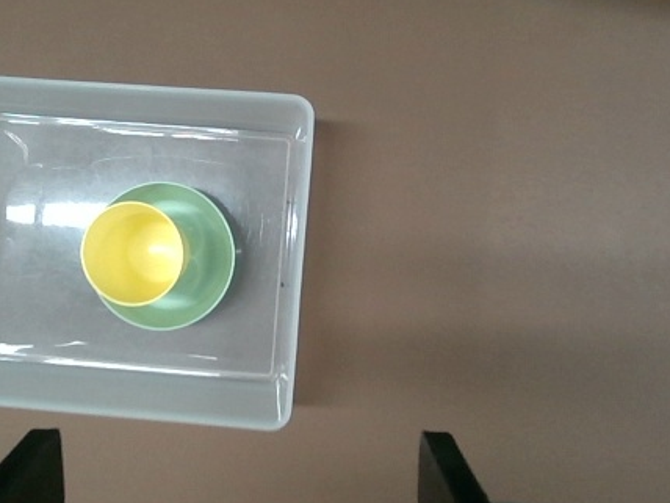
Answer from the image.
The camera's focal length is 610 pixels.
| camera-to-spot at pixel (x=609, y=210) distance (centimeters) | 55.3 |
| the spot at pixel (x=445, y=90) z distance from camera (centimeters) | 54.0 |
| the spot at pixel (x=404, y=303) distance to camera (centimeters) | 54.1 |
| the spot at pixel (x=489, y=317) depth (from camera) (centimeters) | 54.7 |
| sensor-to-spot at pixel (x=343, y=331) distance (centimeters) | 53.8 |
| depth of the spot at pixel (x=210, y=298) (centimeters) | 48.0 |
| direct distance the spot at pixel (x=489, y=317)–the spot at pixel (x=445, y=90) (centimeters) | 20.3 |
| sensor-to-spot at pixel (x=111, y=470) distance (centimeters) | 52.5 |
